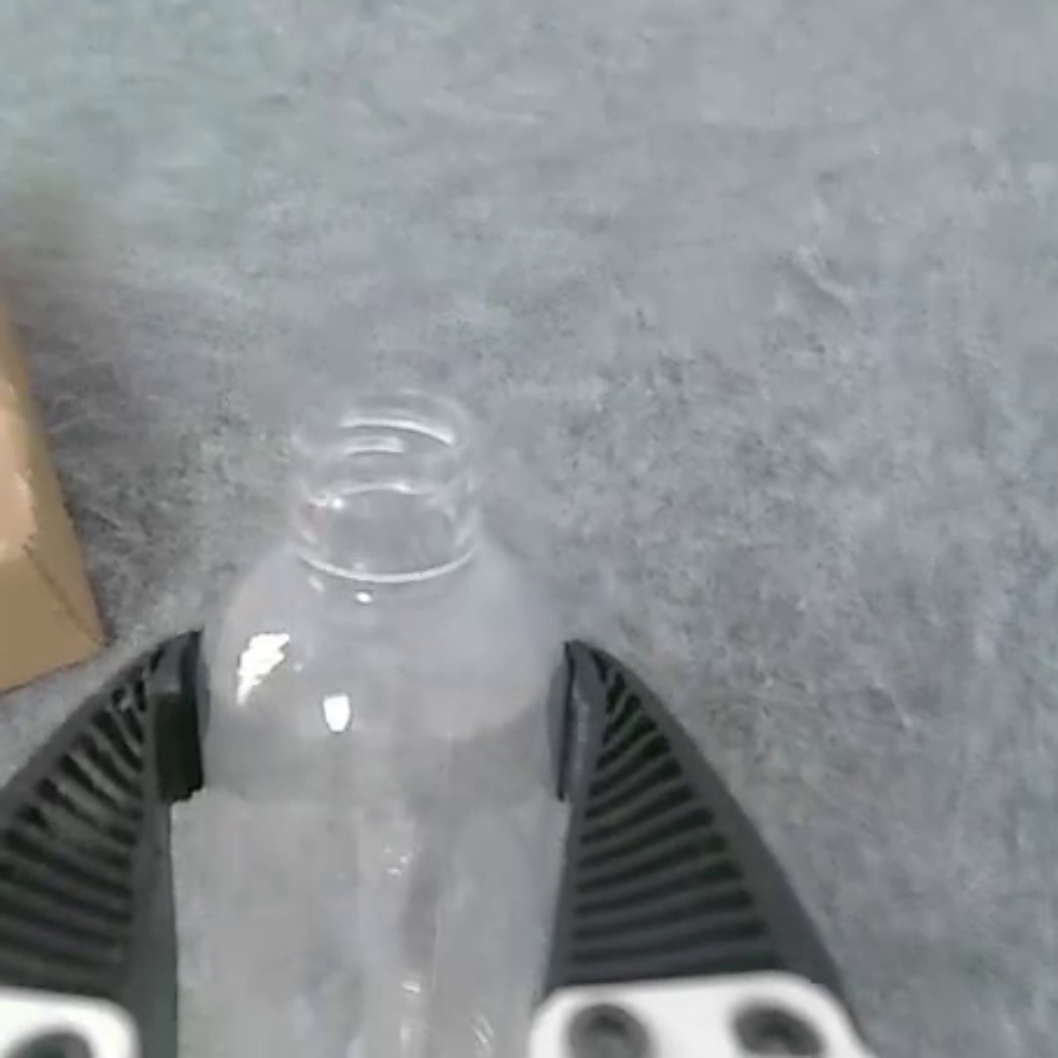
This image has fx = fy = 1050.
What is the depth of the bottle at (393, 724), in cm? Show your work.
Physical size ≈ 4.2 cm
Opposite edges: (208, 724), (551, 724)
Size in the image = 551 - 208 = 343 px
Depth = focal length × physical size / size in the image = 1050 × 4.2 / 343 = 12.9 cm
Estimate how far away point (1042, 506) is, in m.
0.269
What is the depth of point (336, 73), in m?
0.386
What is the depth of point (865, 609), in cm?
25.9
